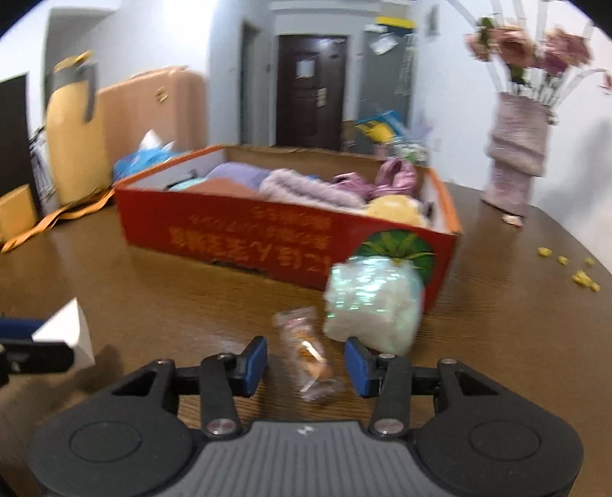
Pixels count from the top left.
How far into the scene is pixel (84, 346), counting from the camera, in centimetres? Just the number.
12
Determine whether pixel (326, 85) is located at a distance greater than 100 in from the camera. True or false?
true
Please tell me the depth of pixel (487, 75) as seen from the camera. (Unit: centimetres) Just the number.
81
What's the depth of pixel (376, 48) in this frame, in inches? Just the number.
84
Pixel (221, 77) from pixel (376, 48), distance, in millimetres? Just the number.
1660
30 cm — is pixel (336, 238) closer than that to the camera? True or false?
true
